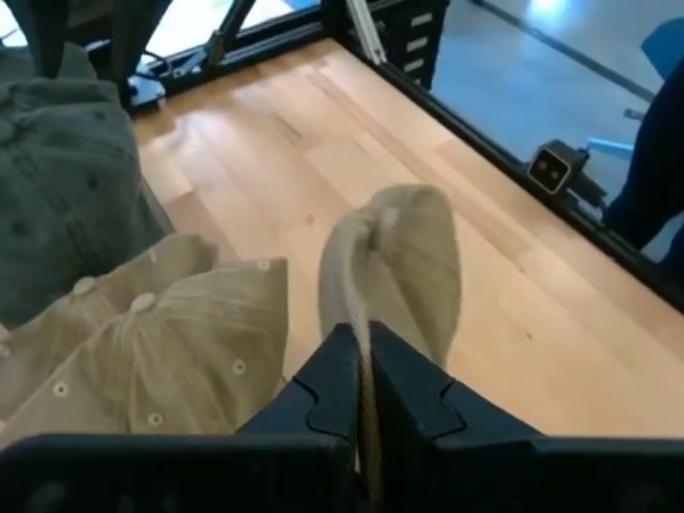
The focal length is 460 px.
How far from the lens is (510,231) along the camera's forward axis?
1.722 ft

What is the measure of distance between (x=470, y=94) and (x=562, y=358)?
1.816m

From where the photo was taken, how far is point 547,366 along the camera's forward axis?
42.9 cm

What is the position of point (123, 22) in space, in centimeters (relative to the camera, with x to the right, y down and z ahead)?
(-11.9, -12.8, 24.5)

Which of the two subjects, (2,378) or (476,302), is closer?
(2,378)

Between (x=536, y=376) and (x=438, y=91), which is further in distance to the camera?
(x=438, y=91)

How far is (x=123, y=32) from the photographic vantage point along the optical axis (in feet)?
0.809

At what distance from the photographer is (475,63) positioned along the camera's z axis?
7.127 ft

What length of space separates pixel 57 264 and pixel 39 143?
9.1 centimetres

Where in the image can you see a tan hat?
[394,278]

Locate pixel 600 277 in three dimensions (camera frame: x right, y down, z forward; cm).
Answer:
(26.8, 2.2, 49.1)

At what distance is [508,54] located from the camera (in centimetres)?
221.3

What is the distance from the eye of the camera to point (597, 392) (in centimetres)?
41.7

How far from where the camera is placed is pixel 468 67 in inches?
84.59

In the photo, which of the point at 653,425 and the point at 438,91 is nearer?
the point at 653,425

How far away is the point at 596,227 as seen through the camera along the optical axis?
0.518m

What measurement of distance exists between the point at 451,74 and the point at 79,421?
2.177 m

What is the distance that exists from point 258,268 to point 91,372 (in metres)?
0.119
